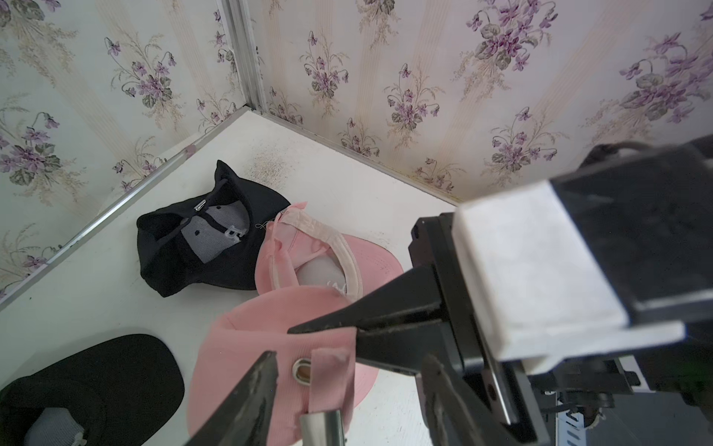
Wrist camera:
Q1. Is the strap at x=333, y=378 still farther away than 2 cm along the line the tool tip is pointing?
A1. no

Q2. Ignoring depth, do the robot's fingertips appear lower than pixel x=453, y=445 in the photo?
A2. no

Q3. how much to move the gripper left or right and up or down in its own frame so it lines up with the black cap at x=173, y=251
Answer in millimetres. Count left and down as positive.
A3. [297, 144]

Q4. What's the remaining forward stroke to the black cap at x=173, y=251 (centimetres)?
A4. 28.9

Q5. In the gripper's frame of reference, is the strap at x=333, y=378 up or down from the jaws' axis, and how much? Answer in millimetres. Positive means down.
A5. 21

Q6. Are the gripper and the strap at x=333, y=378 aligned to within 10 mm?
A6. no

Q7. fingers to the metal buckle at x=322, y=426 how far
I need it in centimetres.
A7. 3.5

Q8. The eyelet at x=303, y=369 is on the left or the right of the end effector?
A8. left

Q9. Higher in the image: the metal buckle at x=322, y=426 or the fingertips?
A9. the fingertips

